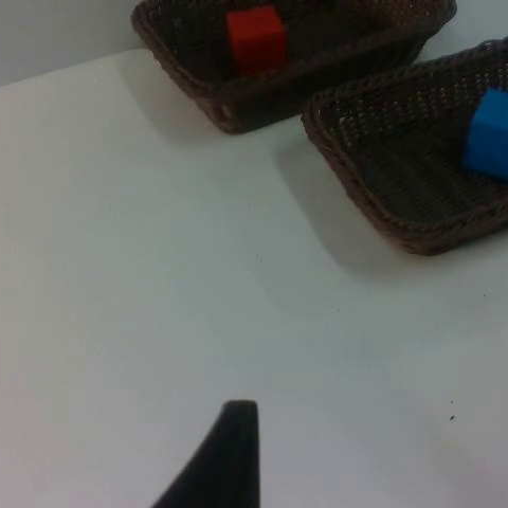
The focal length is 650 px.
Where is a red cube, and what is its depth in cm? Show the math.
Location: (256, 29)
Edge pixels: (230, 45), (285, 36)
Span in pixels = √((285 − 230)² + (45 − 36)²) = 56 px
Actual span ≈ 5.3 cm
Depth = focal length × actual span ÷ span in pixels = 650 × 5.3 ÷ 56 = 61.5 cm
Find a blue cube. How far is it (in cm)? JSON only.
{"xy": [506, 122], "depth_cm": 52.5}
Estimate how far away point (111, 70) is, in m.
0.719
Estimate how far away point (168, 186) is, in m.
0.591
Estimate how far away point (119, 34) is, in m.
0.724
